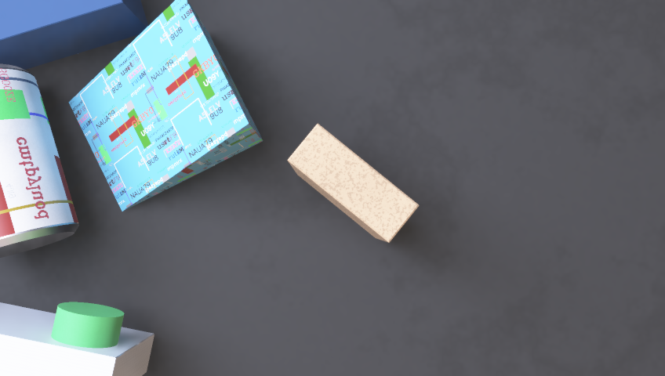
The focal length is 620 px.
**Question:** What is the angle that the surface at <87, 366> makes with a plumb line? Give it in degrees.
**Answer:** 90°

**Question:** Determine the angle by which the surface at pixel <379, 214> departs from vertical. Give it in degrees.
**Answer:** 90°

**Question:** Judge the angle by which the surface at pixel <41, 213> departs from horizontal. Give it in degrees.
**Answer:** 53°

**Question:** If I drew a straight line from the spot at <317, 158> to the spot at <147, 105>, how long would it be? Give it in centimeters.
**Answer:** 13.5 centimeters

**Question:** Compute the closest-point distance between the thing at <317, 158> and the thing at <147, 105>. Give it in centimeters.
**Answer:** 3.4 centimeters

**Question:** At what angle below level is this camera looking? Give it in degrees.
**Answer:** 87°

